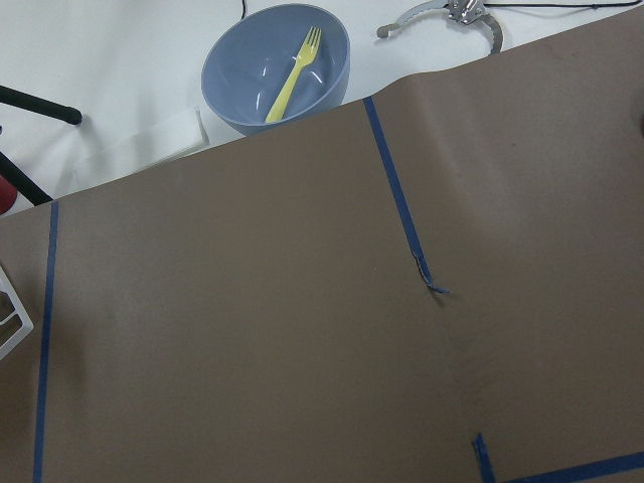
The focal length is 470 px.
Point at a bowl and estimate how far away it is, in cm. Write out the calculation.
Pixel: (249, 62)
Opposite edges: (202, 90), (348, 42)
Size in the image = sqrt((348 - 202)^2 + (90 - 42)^2) = 154 px
True size ≈ 19.3 cm
Distance = focal length * true size / size in the image = 470 * 19.3 / 154 = 58.9 cm
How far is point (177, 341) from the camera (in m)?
0.46
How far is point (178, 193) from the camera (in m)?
0.53
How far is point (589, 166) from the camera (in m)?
0.43
